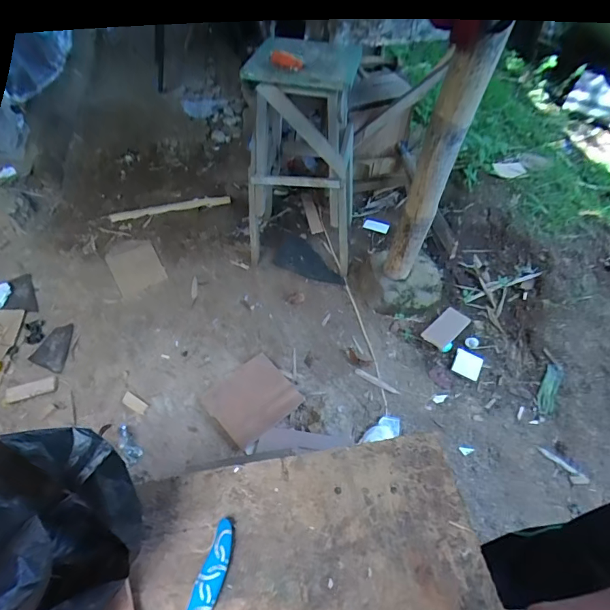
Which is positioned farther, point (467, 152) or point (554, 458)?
point (467, 152)

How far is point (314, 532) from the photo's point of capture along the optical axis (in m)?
0.395

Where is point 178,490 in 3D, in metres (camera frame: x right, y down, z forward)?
(-0.127, 0.186, 0.409)

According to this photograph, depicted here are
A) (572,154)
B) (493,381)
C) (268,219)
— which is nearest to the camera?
(493,381)

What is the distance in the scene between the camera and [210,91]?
231.1cm

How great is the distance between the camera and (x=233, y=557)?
37.6cm

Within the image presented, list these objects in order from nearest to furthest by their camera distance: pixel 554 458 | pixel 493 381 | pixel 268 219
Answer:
pixel 554 458, pixel 493 381, pixel 268 219

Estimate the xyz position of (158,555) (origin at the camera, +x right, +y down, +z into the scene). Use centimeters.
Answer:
(-13.4, 22.9, 37.5)

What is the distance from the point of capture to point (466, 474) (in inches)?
48.11

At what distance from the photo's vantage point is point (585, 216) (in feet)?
5.858

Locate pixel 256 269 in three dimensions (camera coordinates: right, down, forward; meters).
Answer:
(-0.185, -0.136, 1.553)

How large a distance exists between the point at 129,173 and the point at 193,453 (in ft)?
4.573

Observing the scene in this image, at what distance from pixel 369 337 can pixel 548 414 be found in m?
0.612

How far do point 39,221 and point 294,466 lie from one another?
5.635ft

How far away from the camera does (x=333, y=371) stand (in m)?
1.351

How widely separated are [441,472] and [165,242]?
144.3 cm

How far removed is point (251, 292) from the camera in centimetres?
149.9

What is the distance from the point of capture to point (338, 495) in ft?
1.360

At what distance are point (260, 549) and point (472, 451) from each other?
1.055 meters

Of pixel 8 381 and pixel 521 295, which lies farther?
pixel 521 295

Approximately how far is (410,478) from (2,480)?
1.175 ft

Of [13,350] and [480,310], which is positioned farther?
[480,310]

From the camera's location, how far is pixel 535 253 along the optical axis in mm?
1659
